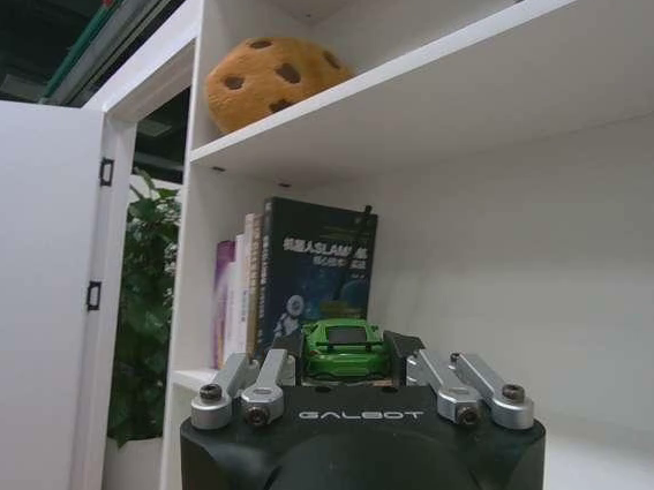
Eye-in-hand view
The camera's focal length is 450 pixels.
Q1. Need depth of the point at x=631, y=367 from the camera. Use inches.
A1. 18.1 inches.

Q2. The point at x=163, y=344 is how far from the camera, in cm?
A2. 243.7 centimetres.

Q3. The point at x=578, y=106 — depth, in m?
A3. 0.456 metres.

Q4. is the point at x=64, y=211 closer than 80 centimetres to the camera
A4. No.

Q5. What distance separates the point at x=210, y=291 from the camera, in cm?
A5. 73.8 centimetres.

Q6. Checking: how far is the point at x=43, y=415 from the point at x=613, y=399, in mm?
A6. 1994 millimetres.

